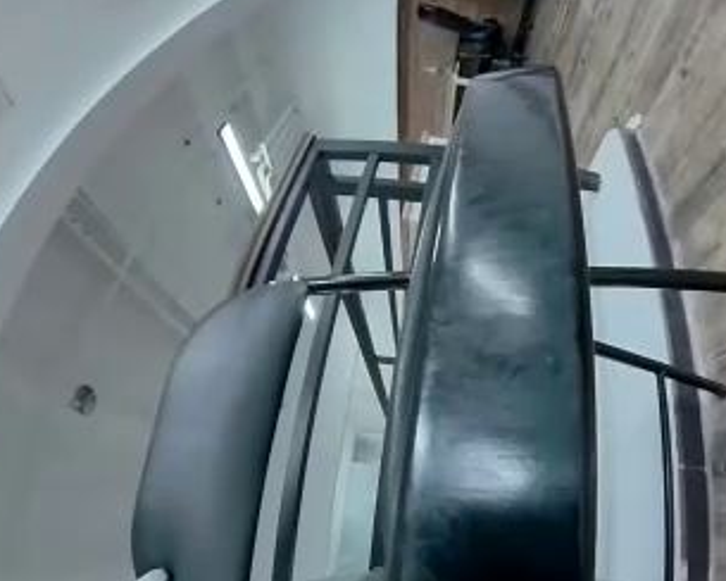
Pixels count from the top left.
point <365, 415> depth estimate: 21.9 feet.
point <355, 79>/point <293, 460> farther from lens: Point <355, 79>.
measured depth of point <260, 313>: 1.6 feet.
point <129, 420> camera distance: 11.0 feet.
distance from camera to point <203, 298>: 14.7 feet.
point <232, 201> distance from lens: 16.0 feet.
